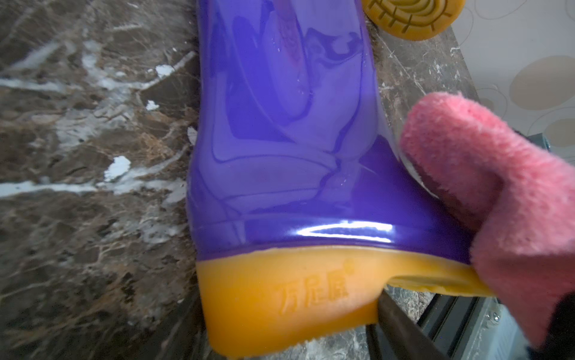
TCP lateral offset to the yellow heel block located at <412, 19> (centimeters; positive means left): -15.8
up-down alignment to the yellow heel block located at <412, 19>, tool frame (centimeters; positive means up): 14.2
distance from camera to the yellow heel block located at <412, 19> (centimeters): 24.9
